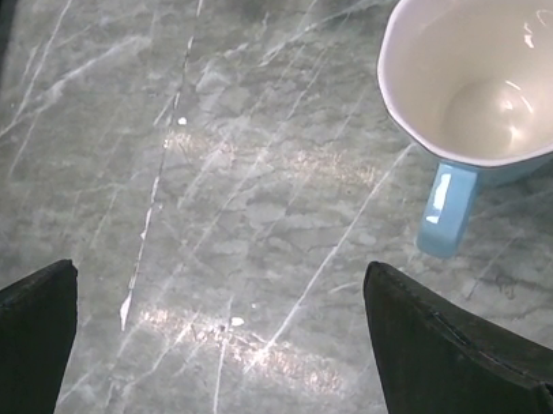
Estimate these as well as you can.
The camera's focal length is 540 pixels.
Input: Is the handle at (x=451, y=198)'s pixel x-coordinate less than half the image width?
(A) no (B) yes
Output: A
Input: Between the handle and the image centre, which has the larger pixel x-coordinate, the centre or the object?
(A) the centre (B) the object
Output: B
